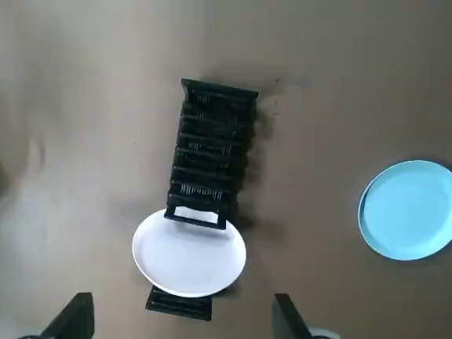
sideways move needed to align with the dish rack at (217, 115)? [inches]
1.3 inches right
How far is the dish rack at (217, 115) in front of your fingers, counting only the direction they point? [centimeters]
37.7 centimeters
